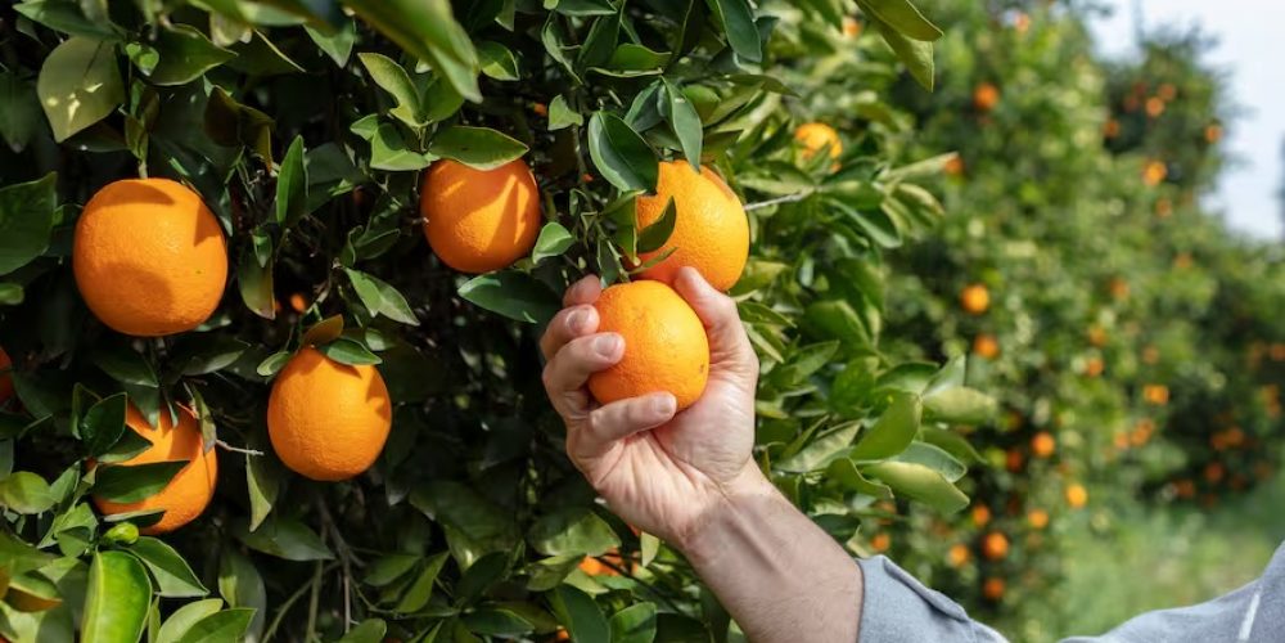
**From where this photo was taken, how far away is point (1, 167)? Use centimetres. Roughly is fine. Leave out the unit.**
94

**Work out how far the green leaf at (919, 485) is from the camera's viewpoint. Use centimetres. Roughly is fine. Leave out the unit.**
110

**How far away does the ripe orange at (149, 257) sit from the point where this was shot? Use centimetres. Roughly is fine. Leave out the unit.**
89

**What's the z-distance of point (70, 311) from the camera? Use centimetres. Roughly is fine. Leave out the unit.**
94

**What's the z-distance of point (71, 404) from the camera? Use centimetres. Roughly is fine. Leave out the unit.**
94

